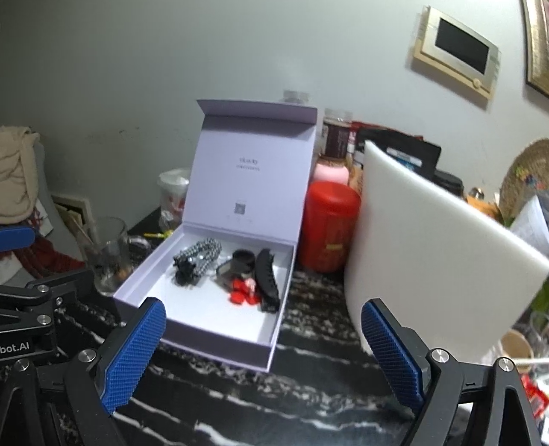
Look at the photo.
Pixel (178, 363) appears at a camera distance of 290 mm.
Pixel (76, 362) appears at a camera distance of 58 mm.
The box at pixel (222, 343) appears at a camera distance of 287 mm.
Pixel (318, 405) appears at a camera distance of 259 mm.
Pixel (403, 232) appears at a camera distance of 282 mm.
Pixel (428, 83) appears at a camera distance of 486 mm.
